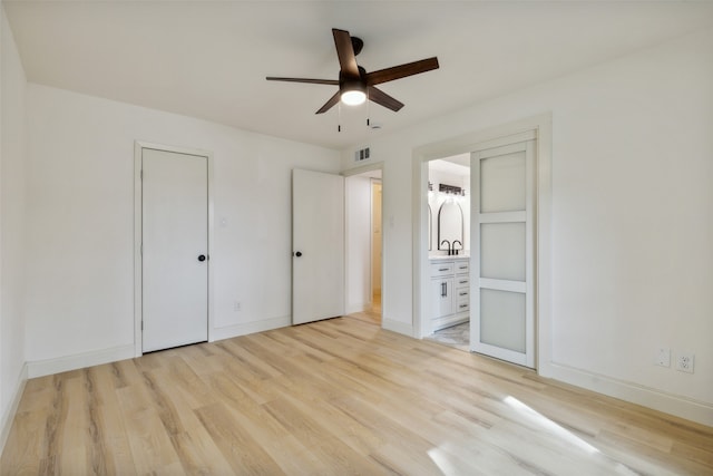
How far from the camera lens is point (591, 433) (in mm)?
2014

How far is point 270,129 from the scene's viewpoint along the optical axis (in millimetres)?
4062

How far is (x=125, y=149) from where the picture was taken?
328 centimetres

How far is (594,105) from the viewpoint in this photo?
254 centimetres

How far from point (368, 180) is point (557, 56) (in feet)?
10.5

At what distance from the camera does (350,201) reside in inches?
201

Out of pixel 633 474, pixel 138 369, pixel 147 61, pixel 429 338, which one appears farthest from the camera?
pixel 429 338

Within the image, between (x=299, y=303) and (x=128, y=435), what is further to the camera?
(x=299, y=303)

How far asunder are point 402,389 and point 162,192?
121 inches

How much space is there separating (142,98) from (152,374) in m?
2.56

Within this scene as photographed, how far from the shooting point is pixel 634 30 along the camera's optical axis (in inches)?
83.4

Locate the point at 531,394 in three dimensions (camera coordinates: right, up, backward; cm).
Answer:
(134, -119, -251)

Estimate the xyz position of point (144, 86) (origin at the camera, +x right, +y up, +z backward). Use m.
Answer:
(-1.86, 1.33, -2.88)

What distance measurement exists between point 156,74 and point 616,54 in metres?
3.51

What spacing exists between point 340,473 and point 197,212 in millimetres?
3044

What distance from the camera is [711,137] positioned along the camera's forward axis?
207 centimetres

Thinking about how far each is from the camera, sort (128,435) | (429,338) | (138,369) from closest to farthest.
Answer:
(128,435), (138,369), (429,338)

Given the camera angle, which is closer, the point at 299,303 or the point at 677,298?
the point at 677,298

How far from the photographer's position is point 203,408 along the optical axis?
7.63 feet

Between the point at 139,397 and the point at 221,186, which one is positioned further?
the point at 221,186

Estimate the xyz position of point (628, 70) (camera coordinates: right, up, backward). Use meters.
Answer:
(1.98, 1.21, -2.39)

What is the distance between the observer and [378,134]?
4281 millimetres

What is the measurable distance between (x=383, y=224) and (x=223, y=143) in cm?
219
